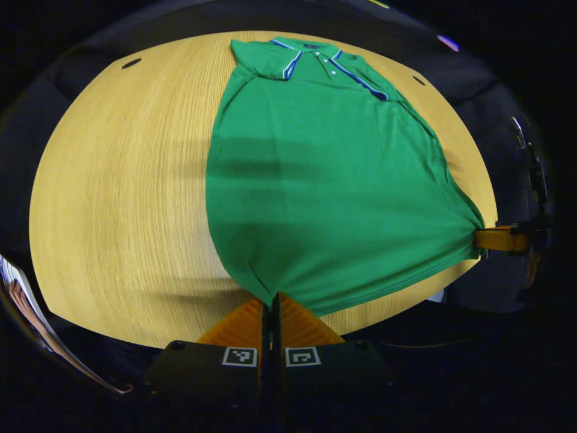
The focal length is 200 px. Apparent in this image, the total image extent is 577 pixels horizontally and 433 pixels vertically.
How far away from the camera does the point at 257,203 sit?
0.564ft

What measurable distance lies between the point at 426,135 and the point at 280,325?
38.7cm

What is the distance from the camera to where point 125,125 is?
14.3 cm

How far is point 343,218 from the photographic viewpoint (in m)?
0.187

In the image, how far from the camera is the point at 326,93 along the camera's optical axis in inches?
8.47

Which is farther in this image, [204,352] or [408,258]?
[408,258]

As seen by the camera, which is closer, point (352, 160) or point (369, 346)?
point (369, 346)

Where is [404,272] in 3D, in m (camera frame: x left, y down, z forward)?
(-0.144, 0.076, 0.198)

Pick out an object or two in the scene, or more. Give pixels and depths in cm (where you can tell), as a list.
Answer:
- green shirt [330,192]: 18.9 cm
- worktop [119,198]

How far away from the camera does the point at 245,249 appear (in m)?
0.162

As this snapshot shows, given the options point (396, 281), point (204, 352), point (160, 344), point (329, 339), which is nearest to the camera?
point (204, 352)

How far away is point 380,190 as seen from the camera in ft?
0.673

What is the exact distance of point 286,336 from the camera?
0.086 m

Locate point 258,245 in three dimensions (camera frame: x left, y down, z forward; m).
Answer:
(0.026, 0.029, 0.164)

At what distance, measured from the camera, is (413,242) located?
206 mm

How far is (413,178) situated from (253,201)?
22.0 cm

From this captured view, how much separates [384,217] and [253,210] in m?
0.144

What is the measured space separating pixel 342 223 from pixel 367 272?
6.7cm
